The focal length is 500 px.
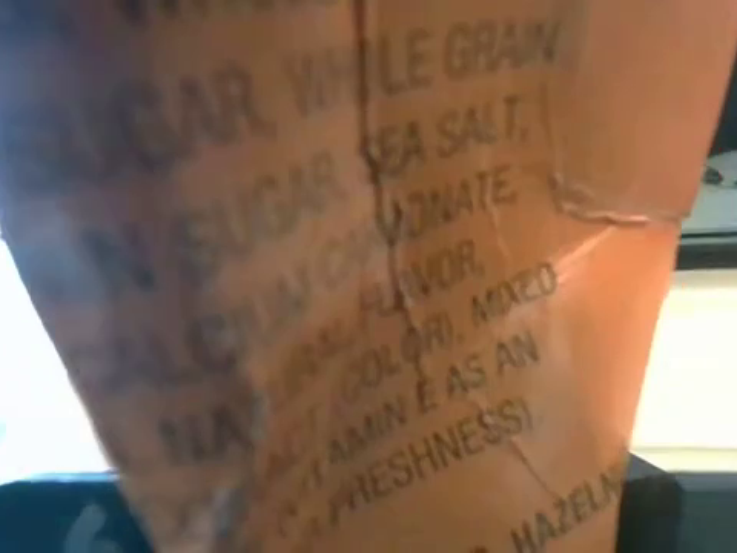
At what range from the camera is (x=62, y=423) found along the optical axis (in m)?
0.295

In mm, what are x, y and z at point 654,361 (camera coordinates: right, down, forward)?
(152, 45, 259)

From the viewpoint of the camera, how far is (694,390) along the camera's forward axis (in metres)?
0.240

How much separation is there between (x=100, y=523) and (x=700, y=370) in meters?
0.287

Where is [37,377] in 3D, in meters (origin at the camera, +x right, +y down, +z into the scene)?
(-0.223, 0.068, 0.336)

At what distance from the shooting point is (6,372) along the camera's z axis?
0.348 metres

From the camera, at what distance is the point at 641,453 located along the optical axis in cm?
21.7

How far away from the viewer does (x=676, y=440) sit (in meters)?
0.220

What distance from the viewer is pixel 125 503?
1.40 inches

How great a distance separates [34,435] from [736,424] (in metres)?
0.371

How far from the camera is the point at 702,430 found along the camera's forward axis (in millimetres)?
221

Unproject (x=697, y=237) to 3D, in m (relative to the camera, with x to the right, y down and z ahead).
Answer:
(0.217, -0.026, 0.321)

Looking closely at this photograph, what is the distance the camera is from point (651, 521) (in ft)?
0.117

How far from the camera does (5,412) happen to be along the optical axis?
1.023 feet

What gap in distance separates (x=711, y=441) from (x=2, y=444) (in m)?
0.374
